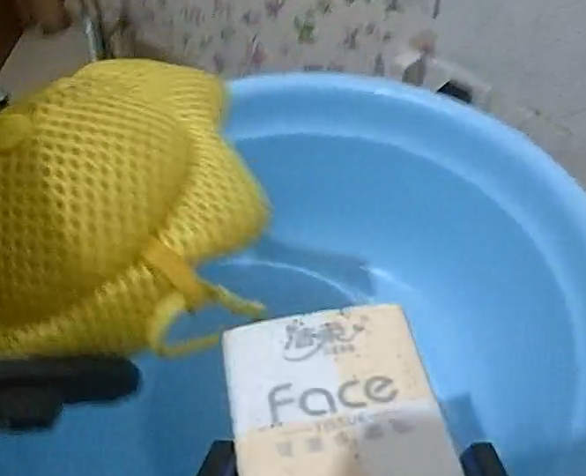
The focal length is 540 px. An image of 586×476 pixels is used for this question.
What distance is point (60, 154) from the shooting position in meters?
0.111

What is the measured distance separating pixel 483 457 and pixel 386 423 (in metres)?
0.022

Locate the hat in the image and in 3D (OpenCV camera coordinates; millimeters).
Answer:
[70, 212], at (-48, -6, 109)

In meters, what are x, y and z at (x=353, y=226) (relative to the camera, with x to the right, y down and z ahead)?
(0.031, -0.006, 0.273)

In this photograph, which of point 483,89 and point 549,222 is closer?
point 549,222

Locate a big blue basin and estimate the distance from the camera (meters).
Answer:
[448, 265], 0.244 meters

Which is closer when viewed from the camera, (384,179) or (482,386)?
(482,386)

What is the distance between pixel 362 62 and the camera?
2.930ft

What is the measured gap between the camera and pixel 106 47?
1302mm

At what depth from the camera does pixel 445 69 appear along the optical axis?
0.763m

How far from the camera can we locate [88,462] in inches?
7.36

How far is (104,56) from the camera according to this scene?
51.15 inches

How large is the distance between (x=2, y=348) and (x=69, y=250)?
1.20 inches

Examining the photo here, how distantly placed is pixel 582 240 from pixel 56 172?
175mm

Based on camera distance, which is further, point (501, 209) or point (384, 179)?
point (384, 179)

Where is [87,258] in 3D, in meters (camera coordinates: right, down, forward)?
(-0.045, 0.003, 0.113)

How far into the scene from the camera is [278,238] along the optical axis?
0.284 metres

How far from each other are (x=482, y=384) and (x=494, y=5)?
0.584 meters

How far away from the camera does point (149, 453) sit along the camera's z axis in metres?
0.208
